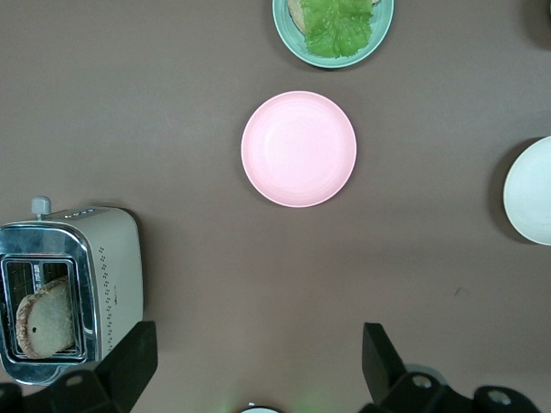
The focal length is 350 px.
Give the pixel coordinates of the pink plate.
(299, 149)
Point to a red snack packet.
I can't answer that: there isn't a red snack packet in the photo.
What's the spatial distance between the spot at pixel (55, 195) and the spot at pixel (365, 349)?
693 mm
